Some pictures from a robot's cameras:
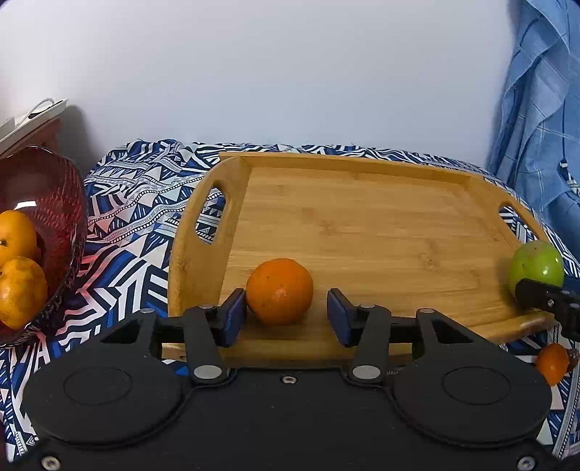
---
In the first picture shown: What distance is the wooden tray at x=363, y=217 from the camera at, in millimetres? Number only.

253

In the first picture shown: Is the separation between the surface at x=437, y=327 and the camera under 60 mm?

no

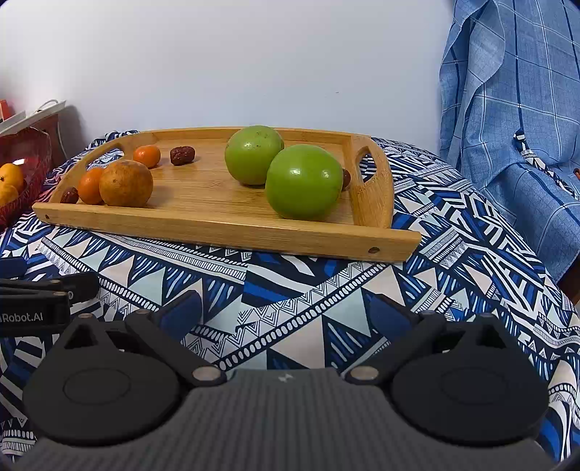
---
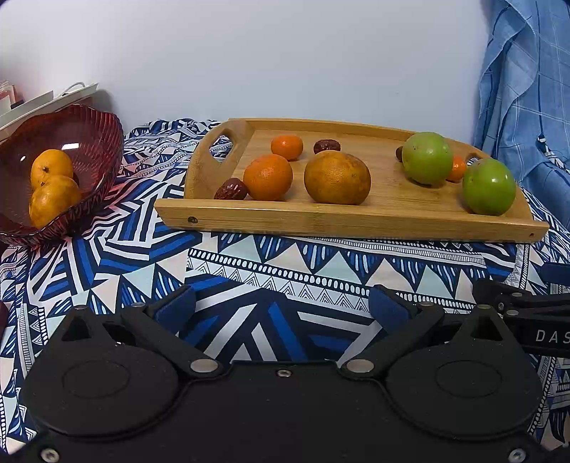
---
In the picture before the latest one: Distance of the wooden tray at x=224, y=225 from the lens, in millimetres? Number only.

178

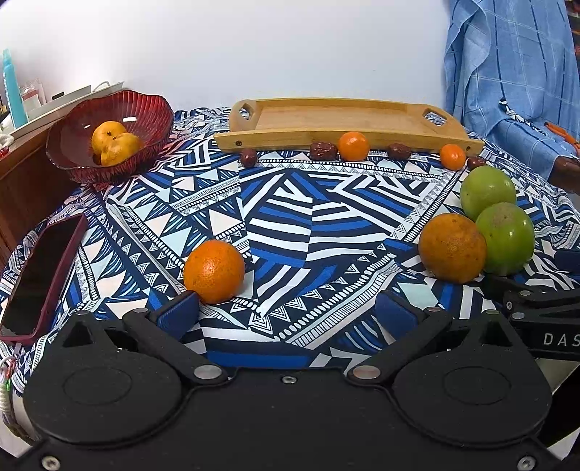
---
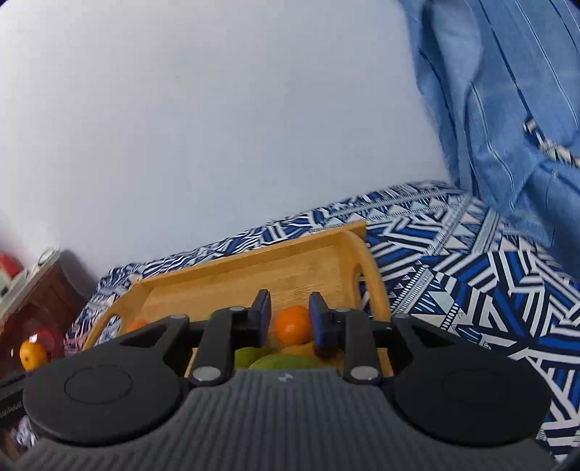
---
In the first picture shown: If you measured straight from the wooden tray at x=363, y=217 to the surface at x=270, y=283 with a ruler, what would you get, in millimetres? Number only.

140

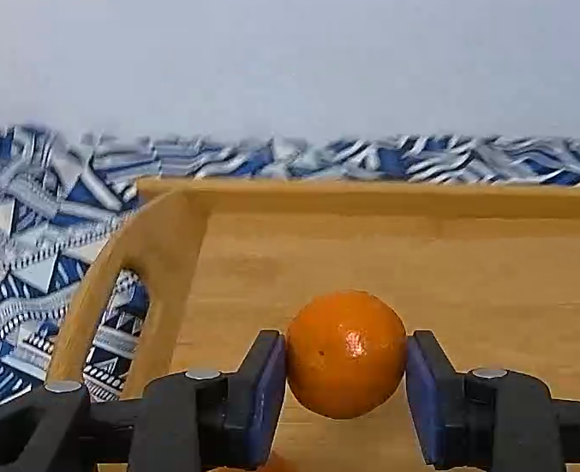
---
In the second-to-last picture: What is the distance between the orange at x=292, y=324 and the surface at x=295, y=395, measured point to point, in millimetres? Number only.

165

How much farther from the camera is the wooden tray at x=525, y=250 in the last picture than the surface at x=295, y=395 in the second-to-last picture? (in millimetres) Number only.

275

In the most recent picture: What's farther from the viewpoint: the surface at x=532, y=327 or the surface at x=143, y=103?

surface at x=143, y=103

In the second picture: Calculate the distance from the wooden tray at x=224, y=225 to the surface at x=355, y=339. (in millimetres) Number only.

109

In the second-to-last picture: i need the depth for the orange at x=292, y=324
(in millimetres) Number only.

210

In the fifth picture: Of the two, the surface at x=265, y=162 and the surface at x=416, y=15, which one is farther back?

surface at x=265, y=162

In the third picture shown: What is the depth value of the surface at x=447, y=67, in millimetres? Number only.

462

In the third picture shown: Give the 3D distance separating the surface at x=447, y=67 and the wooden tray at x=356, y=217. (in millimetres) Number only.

577

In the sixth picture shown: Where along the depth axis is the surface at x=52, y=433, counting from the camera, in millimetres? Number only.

85

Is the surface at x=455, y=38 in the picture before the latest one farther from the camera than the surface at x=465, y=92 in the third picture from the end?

no

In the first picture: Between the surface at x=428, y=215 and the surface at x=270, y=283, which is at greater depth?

surface at x=428, y=215

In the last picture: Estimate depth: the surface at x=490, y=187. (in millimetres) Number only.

352

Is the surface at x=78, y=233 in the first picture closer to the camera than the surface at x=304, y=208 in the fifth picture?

yes

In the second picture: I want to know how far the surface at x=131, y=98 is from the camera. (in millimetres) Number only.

515

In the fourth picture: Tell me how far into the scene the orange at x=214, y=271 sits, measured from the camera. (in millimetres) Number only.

148

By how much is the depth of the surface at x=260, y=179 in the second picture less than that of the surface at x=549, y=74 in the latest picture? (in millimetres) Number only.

269

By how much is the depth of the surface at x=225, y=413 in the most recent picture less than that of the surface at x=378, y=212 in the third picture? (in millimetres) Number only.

72

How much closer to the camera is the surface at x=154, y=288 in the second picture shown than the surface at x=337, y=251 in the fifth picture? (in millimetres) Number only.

155

